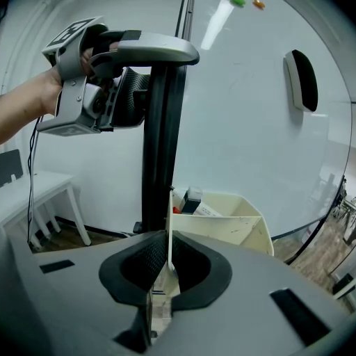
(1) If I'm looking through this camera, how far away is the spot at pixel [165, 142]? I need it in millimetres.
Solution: about 111 millimetres
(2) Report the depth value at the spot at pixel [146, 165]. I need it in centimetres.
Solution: about 11.5 centimetres
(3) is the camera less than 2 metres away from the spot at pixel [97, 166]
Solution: yes
